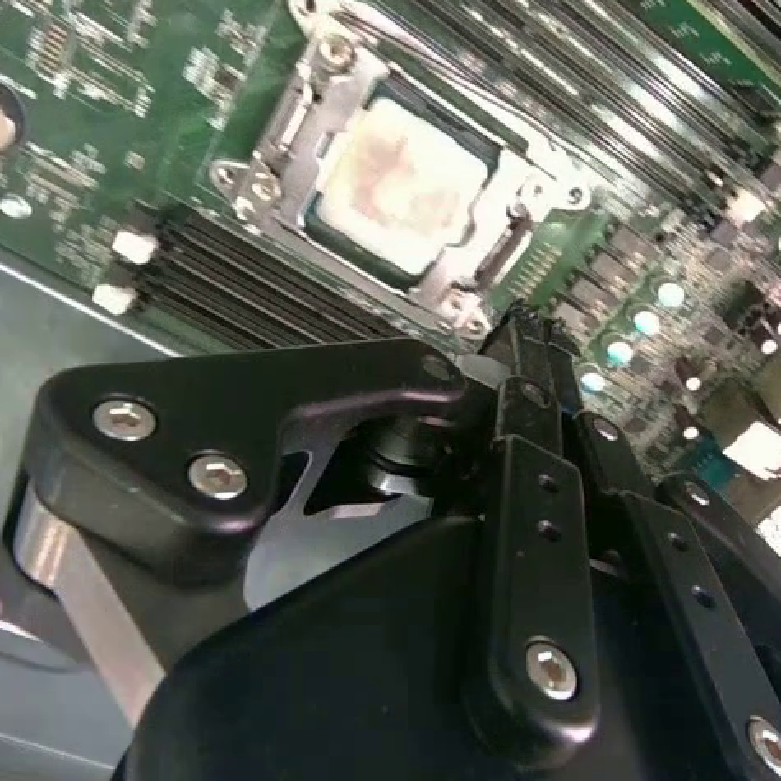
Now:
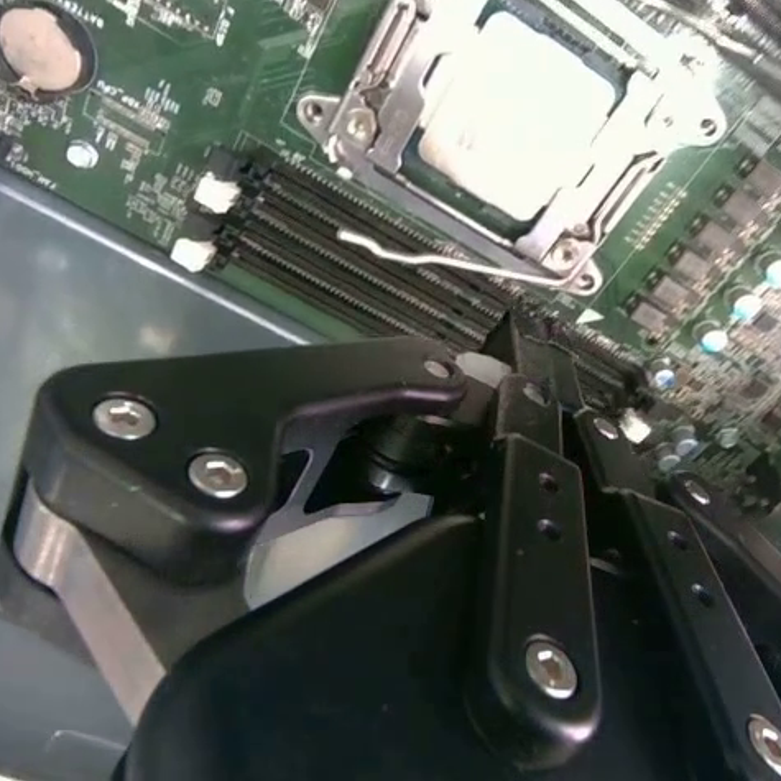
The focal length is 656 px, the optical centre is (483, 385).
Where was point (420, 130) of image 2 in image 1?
[319, 194]
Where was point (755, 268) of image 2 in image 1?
[627, 318]
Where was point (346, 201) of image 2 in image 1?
[256, 253]
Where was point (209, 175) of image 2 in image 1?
[130, 228]
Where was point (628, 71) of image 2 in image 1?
[499, 147]
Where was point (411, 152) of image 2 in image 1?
[311, 212]
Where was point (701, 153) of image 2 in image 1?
[571, 217]
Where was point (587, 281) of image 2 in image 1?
[478, 327]
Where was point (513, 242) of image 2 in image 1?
[406, 292]
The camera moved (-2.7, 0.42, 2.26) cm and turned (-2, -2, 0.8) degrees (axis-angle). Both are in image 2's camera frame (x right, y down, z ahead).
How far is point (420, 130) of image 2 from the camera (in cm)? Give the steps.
In image 1: (319, 194)
Lens distortion: small
Without the rotation = (319, 194) rotated by (2, 2, -0.8) degrees = (339, 173)
Parallax in x = 339 − 420 = -81 px
Pixels from centre = 339 − 483 = -144 px
Depth = (focal length × move right − pixels from centre × move ahead) / parallax = (656 × (-2.7) − (-144) × 2.26) / (-81) = (-1771.2 − (-325.44)) / (-81) = -1445.76 / (-81) = 17.8 cm
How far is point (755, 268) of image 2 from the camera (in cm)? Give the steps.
In image 1: (627, 318)
Lens distortion: small
Without the rotation = (627, 318) rotated by (2, 2, -0.8) degrees = (651, 292)
Parallax in x = 651 − 755 = -104 px
Pixels from centre = 651 − 483 = 168 px
Depth = (focal length × move right − pixels from centre × move ahead) / parallax = (656 × (-2.7) − 168 × 2.26) / (-104) = (-1771.2 − 379.68) / (-104) = -2150.88 / (-104) = 20.7 cm
